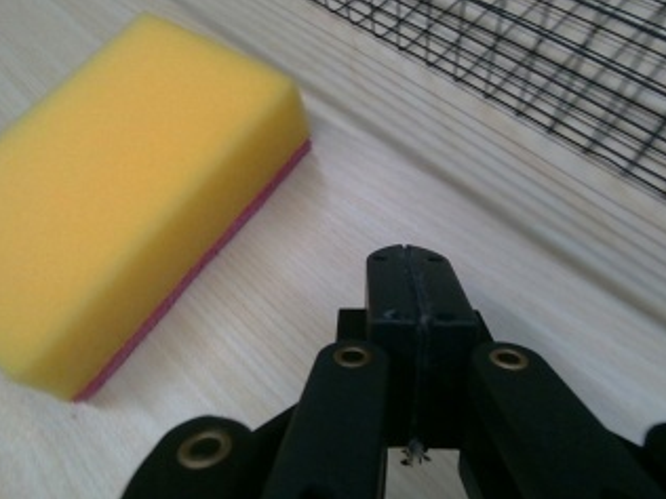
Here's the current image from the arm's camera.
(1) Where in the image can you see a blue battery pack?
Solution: blue battery pack not visible
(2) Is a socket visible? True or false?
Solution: false
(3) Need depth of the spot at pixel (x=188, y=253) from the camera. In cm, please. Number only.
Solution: 14.0
